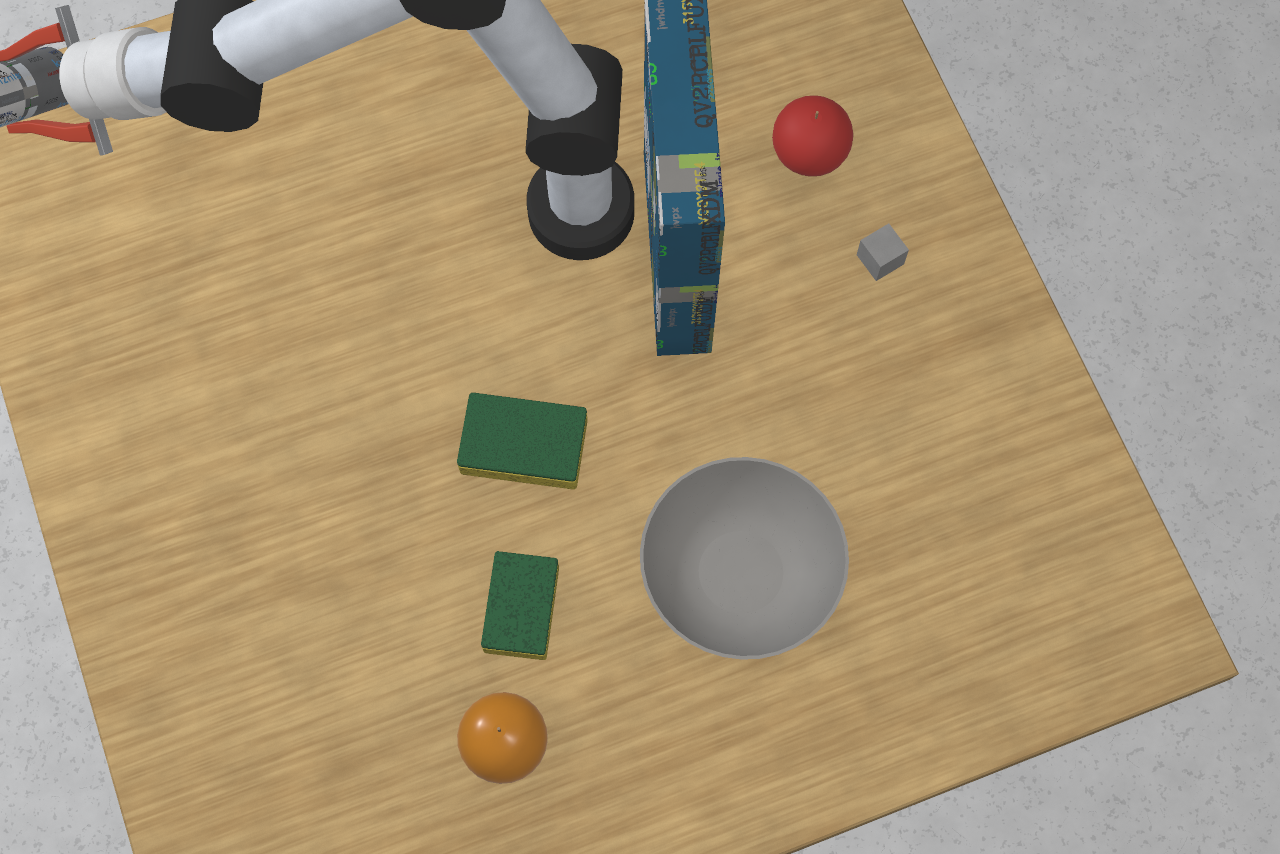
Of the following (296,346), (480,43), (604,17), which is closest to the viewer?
(480,43)

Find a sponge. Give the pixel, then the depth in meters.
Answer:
(522, 440), 1.588 meters

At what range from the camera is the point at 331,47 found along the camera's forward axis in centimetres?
135.4

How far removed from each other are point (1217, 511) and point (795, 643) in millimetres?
1060

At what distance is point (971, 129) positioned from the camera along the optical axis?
2.538 metres

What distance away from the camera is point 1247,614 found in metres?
2.306

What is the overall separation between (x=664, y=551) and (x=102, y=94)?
1.972 ft

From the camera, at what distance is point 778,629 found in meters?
1.545

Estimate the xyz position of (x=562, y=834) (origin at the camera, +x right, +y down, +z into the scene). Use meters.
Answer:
(-0.065, 0.343, 1.505)

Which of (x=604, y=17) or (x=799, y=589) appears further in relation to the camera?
(x=604, y=17)

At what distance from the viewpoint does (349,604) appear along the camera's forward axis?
157.0 cm

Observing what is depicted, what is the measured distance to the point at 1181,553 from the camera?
2.333 meters

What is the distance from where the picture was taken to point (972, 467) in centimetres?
161.2

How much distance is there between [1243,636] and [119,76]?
1574mm

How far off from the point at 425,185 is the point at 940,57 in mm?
1121

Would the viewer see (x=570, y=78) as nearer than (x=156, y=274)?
Yes

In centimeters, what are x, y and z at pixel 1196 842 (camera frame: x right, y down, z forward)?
(68.8, 51.3, 221.1)

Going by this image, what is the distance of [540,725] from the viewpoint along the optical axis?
4.865 ft
